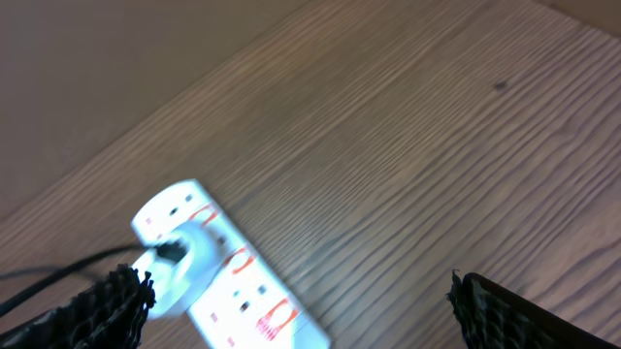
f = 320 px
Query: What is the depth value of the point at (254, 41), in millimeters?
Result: 397 mm.
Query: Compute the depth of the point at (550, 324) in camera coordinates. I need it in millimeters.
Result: 64 mm.
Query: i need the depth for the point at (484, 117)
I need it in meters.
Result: 0.290 m.
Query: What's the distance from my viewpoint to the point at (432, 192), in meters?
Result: 0.271 m.
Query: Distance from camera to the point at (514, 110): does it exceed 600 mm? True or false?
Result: False.
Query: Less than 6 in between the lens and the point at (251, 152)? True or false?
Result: False.
